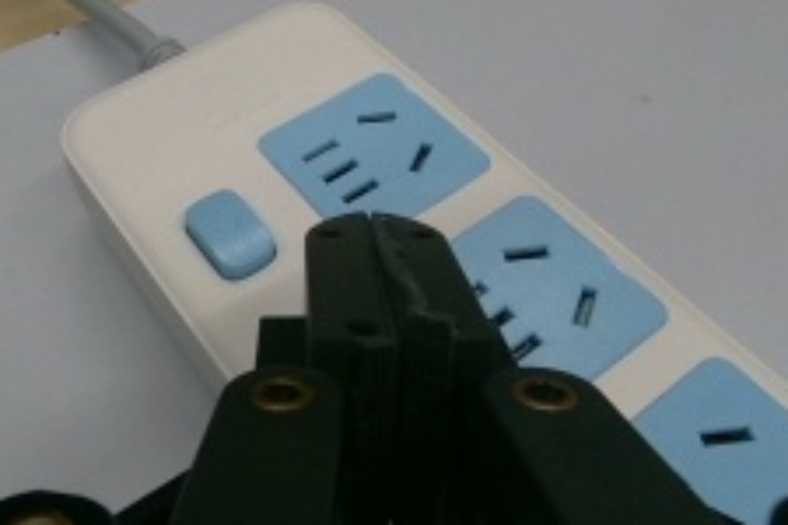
To blur out the blue switch at 229,232 for privacy, which half of the image can stay sharp, right or left?
right

If the gripper ignored the item closer to the image's top edge, which of the blue switch at 229,232 or the strip at 152,131 would it pick?
the blue switch

Which way, left or right, is the wrong direction to pan the camera to centre the blue switch at 229,232?
right

